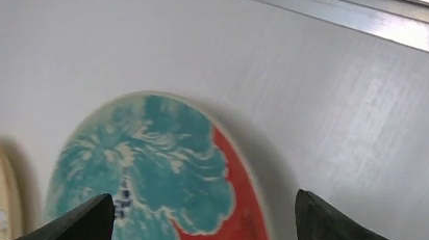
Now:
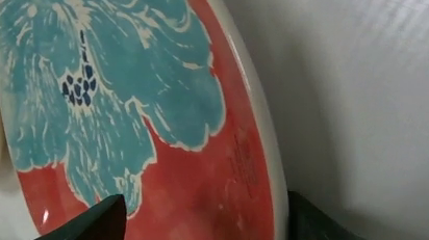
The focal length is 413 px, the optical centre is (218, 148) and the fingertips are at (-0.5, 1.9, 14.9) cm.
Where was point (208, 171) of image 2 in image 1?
out of view
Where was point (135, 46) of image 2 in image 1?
[168, 172]
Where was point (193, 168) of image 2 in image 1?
out of view
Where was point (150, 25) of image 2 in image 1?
[181, 158]
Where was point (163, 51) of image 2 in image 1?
[190, 173]
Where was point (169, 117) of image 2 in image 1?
[191, 215]
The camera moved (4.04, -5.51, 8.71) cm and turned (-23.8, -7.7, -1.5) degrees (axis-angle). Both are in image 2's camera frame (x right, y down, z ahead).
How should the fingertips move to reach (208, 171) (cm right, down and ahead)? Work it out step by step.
Match in image 1: out of view, so can't triangulate
Depth ≈ 15.9 cm
Right of the camera = (x - centre x) × depth / focal length = (208 - 218) × 15.9 / 413 = -0.4 cm
Down from the camera = (y - centre y) × depth / focal length = (171 - 148) × 15.9 / 413 = 0.9 cm
Offset = (right, down, depth) - fingertips = (-0.4, 0.9, 15.9) - (-0.5, 1.9, 14.9) = (0.1, -1.0, 1.0) cm
Between the fingers? maybe
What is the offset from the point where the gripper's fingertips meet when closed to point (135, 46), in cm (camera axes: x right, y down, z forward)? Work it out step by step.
Match in image 1: (168, 172)
Lens distortion: small
With the camera's turn undone = (168, 172) rotated by (23.8, 7.7, 1.5) degrees = (225, -7)
Disparity in x = 225 - 135 = 90 px
Pixels from centre = 225 - 218 = 7 px
Depth = (focal length × move right - pixels from centre × move ahead) / disparity = (413 × 4.04 - 7 × 8.71) / 90 = (1668.52 - 60.97) / 90 = 1607.55 / 90 = 17.9 cm
Right of the camera = (x - centre x) × depth / focal length = (135 - 218) × 17.9 / 413 = -3.6 cm
Down from the camera = (y - centre y) × depth / focal length = (46 - 148) × 17.9 / 413 = -4.4 cm
Offset = (right, down, depth) - fingertips = (-3.6, -4.4, 17.9) - (-0.5, 1.9, 14.9) = (-3.1, -6.3, 3.0) cm
Between the fingers? no
